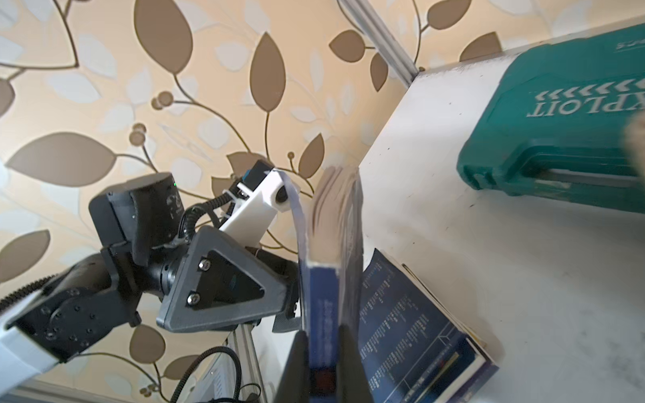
[request] depth from camera for the green tool case at pixel [571, 115]
Measure in millimeters. Return JSON.
[reply] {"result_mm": 275}
[request] Please report the distance between the lens and the spot at [628, 250]. Measure in millimeters. Return JSON.
[reply] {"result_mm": 238}
[request] Identify whichever of the spot at [13, 323] and the spot at [216, 246] lies farther from the camera. Return JSON.
[reply] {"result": "spot at [13, 323]"}
[request] what is distance of the spot at [307, 346] to the camera
Measure in millimeters. Return JSON.
[reply] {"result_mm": 82}
[request] What's the depth of the spot at [383, 28] in this frame in millimeters? Return JSON.
[reply] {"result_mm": 646}
